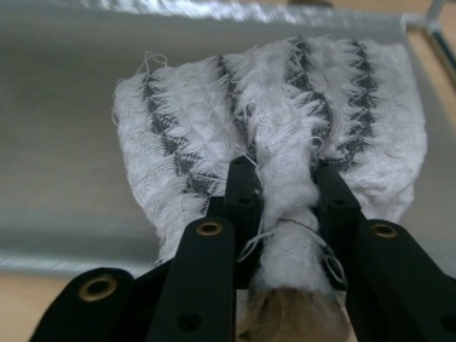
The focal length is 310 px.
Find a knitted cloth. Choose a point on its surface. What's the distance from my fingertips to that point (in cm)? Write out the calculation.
Where the fingertips would meet: pixel (277, 189), depth ≈ 11.2 cm
Knitted cloth: pixel (302, 101), depth ≈ 10.9 cm
Forward = object depth − fingertip depth = 10.9 − 11.2 = -0.3 cm
Right of the fingertips ≈ 0.9 cm
Down from the fingertips ≈ -3.1 cm
Distance = √(forward² + right² + down²) = √((-0.3)² + 0.9² + (-3.1)²) = 3.2 cm
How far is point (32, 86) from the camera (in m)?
0.218
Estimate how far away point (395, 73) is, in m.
0.123
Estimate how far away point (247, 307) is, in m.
0.078
